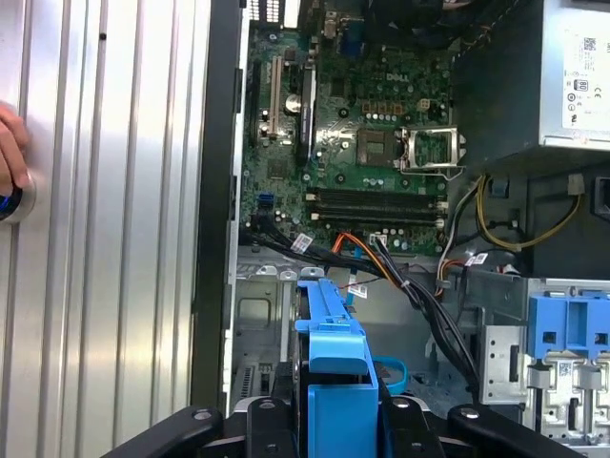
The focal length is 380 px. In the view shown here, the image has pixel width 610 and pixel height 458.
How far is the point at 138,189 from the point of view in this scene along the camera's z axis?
424 millimetres

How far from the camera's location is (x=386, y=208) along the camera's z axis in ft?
1.389

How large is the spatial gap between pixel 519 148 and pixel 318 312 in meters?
0.263

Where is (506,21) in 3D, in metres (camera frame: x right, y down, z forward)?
(0.189, -0.199, 0.348)

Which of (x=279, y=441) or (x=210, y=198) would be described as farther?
(x=210, y=198)

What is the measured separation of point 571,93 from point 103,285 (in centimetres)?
48.4

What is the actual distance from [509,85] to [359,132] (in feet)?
0.501

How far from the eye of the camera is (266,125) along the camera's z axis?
41.6cm

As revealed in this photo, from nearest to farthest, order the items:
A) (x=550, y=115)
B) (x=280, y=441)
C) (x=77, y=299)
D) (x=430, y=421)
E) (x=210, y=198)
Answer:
(x=280, y=441) < (x=430, y=421) < (x=210, y=198) < (x=550, y=115) < (x=77, y=299)

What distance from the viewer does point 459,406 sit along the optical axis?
11.6 centimetres

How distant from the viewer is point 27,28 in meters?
0.419

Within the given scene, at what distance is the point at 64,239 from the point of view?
0.414 metres

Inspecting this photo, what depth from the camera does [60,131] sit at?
1.374ft

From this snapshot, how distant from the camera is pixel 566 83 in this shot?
0.300 m

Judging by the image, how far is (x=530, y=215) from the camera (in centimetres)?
45.2

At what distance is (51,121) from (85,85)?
0.055 meters

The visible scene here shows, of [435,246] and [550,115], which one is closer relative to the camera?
[550,115]

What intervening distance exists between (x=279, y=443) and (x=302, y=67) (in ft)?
1.321

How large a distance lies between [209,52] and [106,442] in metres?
0.416

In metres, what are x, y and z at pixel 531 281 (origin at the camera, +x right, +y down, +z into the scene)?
(0.178, 0.036, 0.293)

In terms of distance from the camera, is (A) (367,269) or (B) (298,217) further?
(B) (298,217)

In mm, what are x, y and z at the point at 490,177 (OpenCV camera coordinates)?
(221, -67, 444)

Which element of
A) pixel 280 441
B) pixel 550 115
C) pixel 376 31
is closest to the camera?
pixel 280 441
